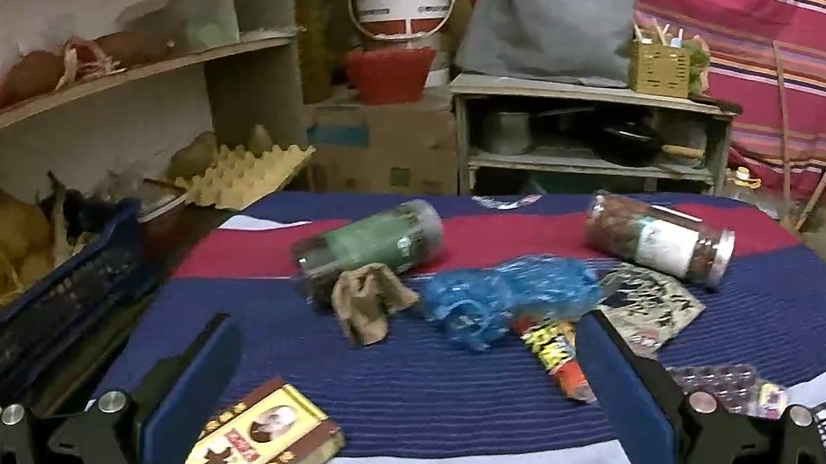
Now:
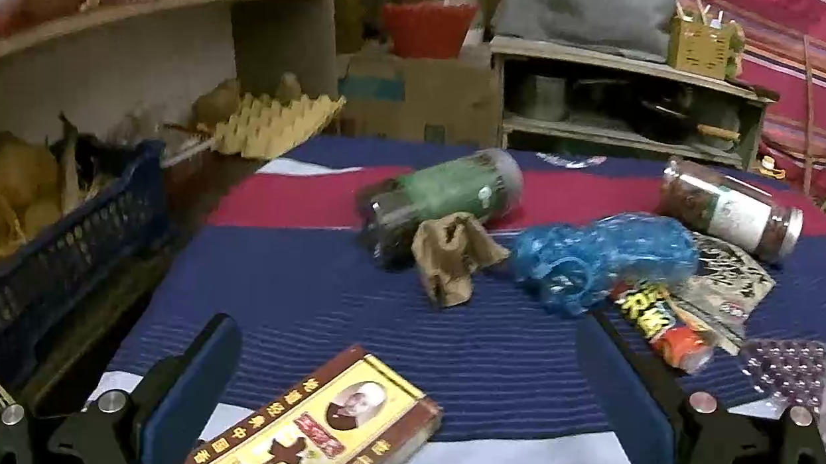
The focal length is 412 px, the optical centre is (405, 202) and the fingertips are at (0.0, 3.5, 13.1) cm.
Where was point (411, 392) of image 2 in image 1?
[316, 415]
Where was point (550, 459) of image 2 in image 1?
out of view
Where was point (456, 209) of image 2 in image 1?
[373, 260]
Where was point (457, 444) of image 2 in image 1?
[358, 459]
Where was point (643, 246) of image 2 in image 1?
[538, 286]
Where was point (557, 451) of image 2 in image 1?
out of view
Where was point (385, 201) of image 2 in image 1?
[312, 256]
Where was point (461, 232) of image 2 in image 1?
[371, 281]
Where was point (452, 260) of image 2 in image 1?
[368, 305]
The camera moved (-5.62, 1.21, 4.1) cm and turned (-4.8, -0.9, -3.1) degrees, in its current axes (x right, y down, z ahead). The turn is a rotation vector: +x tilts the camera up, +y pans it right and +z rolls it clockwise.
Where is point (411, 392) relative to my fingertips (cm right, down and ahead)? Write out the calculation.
In image 1: (316, 415)
Lens distortion: too large to triangulate
Estimated depth: about 17.7 cm
Right of the camera: about 0.3 cm
Down from the camera: about 8.9 cm
Offset = (right, down, depth) - fingertips = (0.3, 8.9, 17.7) - (0.0, 3.5, 13.1) = (0.3, 5.4, 4.6) cm
Between the fingers? no
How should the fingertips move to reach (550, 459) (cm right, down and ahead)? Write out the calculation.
In image 1: out of view, so can't triangulate
Estimated depth: about 15.8 cm
Right of the camera: about 6.9 cm
Down from the camera: about 12.2 cm
Offset = (right, down, depth) - fingertips = (6.9, 12.2, 15.8) - (0.0, 3.5, 13.1) = (6.9, 8.7, 2.7) cm
Between the fingers? no
